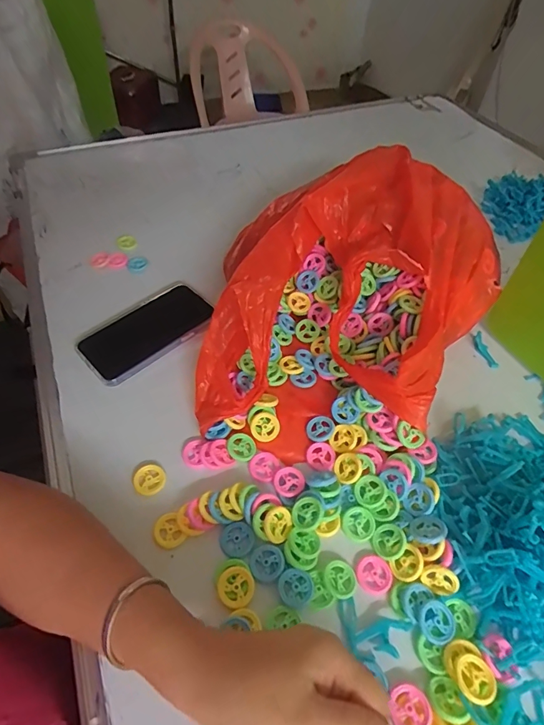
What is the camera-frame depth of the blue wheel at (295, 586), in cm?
33.4
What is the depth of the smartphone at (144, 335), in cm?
49.5
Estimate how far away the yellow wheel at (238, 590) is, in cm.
33.4
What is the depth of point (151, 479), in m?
0.388
